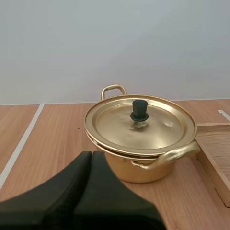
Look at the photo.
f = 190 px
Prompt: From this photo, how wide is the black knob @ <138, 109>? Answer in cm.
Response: About 2 cm.

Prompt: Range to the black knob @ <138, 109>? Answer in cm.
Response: About 27 cm.

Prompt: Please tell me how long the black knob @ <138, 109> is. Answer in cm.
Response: About 3 cm.

